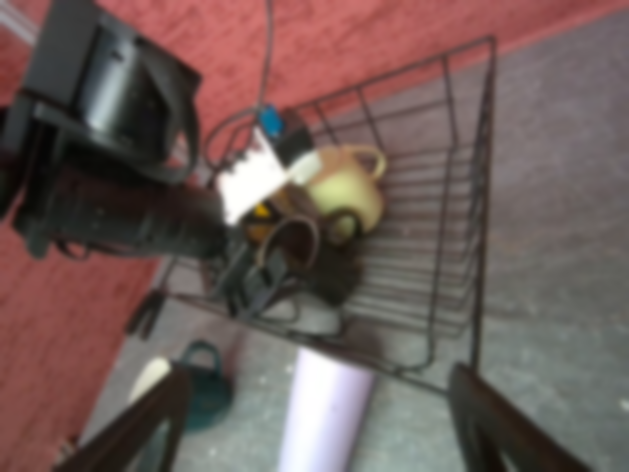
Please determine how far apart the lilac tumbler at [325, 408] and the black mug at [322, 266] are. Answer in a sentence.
The distance is about 12.6 centimeters.

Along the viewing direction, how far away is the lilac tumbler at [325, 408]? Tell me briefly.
25.4 centimeters, roughly.

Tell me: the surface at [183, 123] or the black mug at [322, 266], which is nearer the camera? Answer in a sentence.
The surface at [183, 123] is nearer the lens.

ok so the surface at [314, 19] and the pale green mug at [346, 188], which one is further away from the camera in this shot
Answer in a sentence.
It's the surface at [314, 19].

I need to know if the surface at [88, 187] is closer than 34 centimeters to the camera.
Yes.

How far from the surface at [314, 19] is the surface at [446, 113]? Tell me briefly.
About 26.6 centimeters.

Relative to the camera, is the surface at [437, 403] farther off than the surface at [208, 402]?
No.

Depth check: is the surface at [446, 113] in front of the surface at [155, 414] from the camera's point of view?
No.

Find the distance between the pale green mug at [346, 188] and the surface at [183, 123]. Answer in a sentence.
I'd say 19.4 centimeters.

